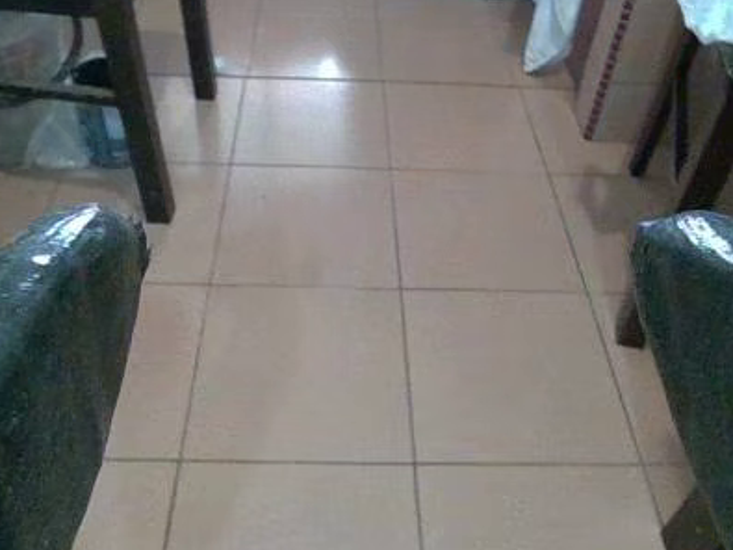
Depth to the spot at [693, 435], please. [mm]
Approx. 90 millimeters.
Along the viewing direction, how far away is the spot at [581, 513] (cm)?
Approx. 88.0 centimeters.
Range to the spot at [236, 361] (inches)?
Approx. 38.9 inches.
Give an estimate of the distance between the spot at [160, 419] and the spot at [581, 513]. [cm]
Approx. 50.6 centimeters.
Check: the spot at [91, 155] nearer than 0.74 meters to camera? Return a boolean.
False
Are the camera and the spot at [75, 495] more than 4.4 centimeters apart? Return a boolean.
True
